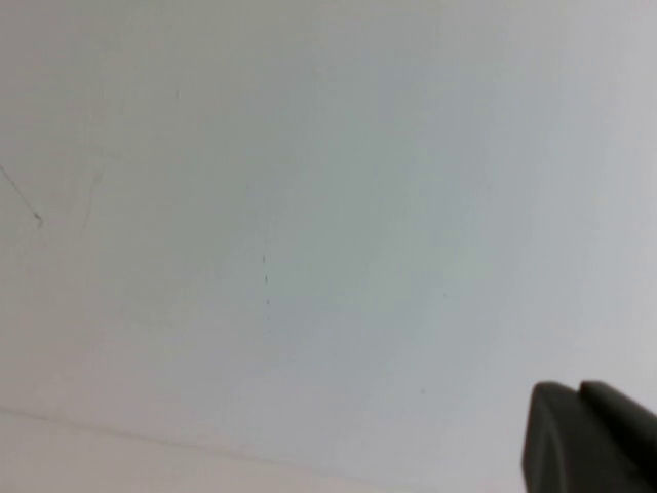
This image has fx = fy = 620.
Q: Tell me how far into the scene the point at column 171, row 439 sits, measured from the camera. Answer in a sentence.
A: From the viewpoint of this photo, the point at column 171, row 439 is 62.6 centimeters away.
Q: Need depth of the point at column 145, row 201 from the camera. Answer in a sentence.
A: Measured from the camera, the point at column 145, row 201 is 54.5 centimeters away.
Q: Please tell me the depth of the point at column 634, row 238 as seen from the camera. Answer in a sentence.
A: From where the picture was taken, the point at column 634, row 238 is about 61.3 centimeters away.
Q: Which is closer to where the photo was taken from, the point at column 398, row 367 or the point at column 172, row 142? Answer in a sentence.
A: Depth-wise, of the point at column 398, row 367 and the point at column 172, row 142, the nearer is the point at column 172, row 142.
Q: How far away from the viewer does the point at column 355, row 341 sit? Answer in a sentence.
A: The camera sees the point at column 355, row 341 at a depth of 61.9 centimeters.
